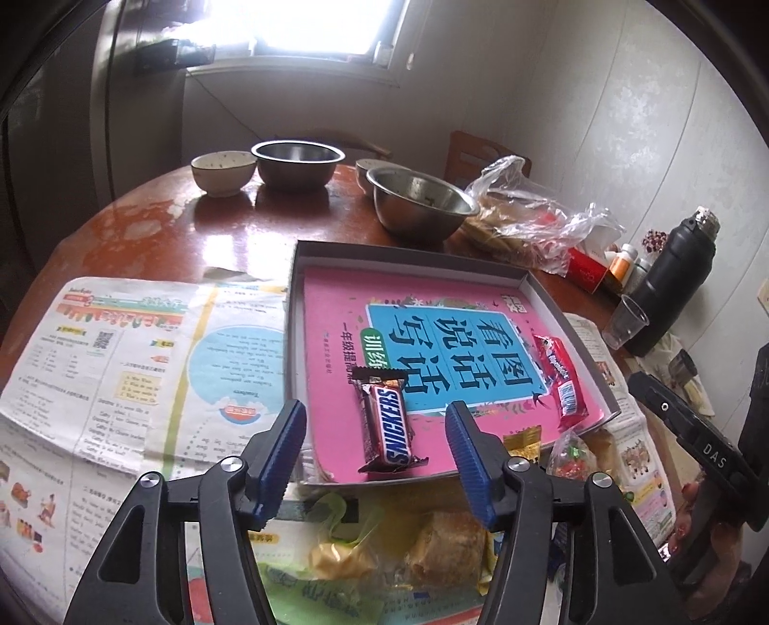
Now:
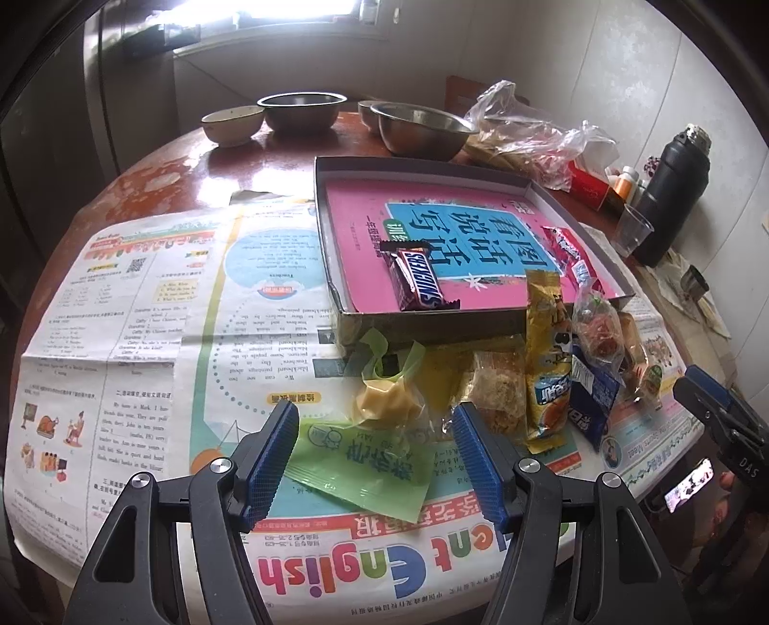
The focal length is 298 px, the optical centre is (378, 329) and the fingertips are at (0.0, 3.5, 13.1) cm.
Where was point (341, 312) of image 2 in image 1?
[299, 482]
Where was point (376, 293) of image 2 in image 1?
[342, 437]
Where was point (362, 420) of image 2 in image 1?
[316, 575]
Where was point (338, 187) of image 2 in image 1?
[317, 279]
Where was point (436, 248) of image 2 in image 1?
[414, 371]
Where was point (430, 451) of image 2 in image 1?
[379, 600]
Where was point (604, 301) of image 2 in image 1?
[584, 450]
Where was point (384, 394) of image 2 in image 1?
[337, 563]
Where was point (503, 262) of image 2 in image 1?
[485, 386]
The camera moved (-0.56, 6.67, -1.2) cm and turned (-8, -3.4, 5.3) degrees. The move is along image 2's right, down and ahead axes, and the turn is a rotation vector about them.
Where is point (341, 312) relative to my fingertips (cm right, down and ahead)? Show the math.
In image 1: (299, 482)
Lens distortion: too large to triangulate
Depth ≈ 15.1 cm
Right of the camera = (x − centre x) × depth / focal length = (341 − 378) × 15.1 / 298 = -1.9 cm
Down from the camera = (y − centre y) × depth / focal length = (312 − 329) × 15.1 / 298 = -0.9 cm
Offset = (right, down, depth) − fingertips = (-1.9, -0.9, 15.1) − (0.0, 3.5, 13.1) = (-1.9, -4.4, 2.0) cm
If I closed now, would that point be between the fingertips? no
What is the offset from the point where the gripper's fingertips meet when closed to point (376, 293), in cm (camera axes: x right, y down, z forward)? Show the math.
In image 1: (342, 437)
Lens distortion: small
Corrected for the turn = (342, 437) rotated by (8, 3.4, -5.3) degrees = (369, 393)
Parallax in y = 393 − 293 = 100 px
Pixels from centre = 393 − 329 = 64 px
Depth = (focal length × move down − pixels from centre × move ahead) / parallax = (298 × 6.67 − 64 × (-1.2)) / 100 = (1987.66 − (-76.8)) / 100 = 2064.46 / 100 = 20.6 cm
Right of the camera = (x − centre x) × depth / focal length = (376 − 378) × 20.6 / 298 = -0.1 cm
Down from the camera = (y − centre y) × depth / focal length = (293 − 329) × 20.6 / 298 = -2.5 cm
Offset = (right, down, depth) − fingertips = (-0.1, -2.5, 20.6) − (0.0, 3.5, 13.1) = (-0.1, -6.0, 7.5) cm
If I closed now, would that point be between the fingertips? no
